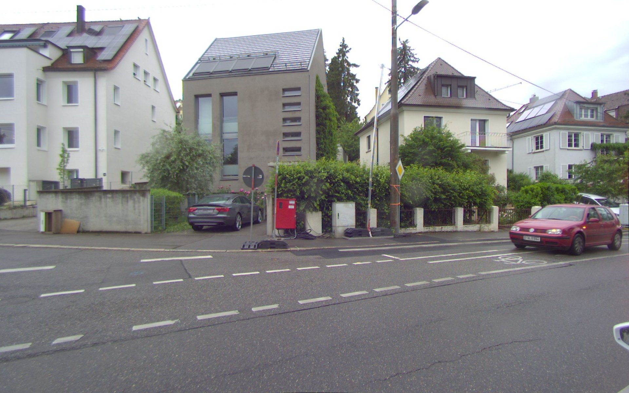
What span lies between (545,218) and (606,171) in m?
19.5

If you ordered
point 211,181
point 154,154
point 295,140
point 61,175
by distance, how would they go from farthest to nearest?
point 61,175 → point 295,140 → point 211,181 → point 154,154

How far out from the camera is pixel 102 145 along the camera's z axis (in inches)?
859

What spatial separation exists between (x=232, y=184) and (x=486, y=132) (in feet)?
64.3

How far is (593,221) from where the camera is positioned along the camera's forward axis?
9886 millimetres

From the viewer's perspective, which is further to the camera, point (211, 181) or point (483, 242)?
point (211, 181)

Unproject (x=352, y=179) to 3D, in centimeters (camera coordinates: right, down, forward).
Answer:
(136, -71, 1215)

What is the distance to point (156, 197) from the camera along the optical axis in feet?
40.7

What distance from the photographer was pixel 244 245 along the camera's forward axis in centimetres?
878

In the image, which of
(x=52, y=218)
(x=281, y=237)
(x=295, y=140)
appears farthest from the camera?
(x=295, y=140)

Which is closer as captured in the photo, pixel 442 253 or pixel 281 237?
pixel 442 253

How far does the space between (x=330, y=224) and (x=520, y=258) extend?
583cm

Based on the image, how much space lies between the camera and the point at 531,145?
3353 centimetres

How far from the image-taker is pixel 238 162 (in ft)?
62.2

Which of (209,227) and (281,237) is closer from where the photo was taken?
(281,237)

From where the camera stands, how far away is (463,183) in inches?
583

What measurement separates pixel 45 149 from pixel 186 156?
14.7 meters

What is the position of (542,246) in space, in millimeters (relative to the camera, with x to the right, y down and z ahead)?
(7043, 1439, 10065)

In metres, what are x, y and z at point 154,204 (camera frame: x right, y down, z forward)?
(-6.25, 0.20, 12.39)

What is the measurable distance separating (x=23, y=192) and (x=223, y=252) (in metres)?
20.5

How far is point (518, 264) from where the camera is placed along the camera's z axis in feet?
24.2

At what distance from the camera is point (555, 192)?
19.0 m

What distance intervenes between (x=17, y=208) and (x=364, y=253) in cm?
1615
